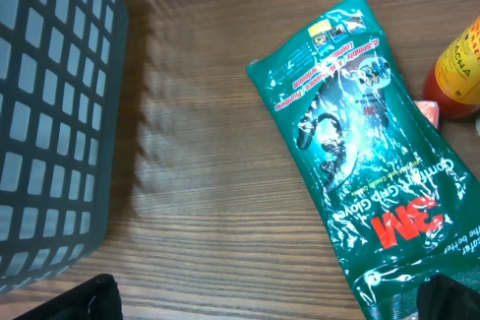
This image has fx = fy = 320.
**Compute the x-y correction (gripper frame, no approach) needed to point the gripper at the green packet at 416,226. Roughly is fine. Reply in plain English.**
The alignment correction needed for the green packet at 416,226 in the gripper's frame is 12 cm right and 8 cm down.

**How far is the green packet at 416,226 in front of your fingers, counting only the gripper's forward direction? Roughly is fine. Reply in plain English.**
To be level with the green packet at 416,226, the gripper must still advance 15 cm.

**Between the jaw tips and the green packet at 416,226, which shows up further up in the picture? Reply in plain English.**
In the picture, the green packet at 416,226 appears further up.

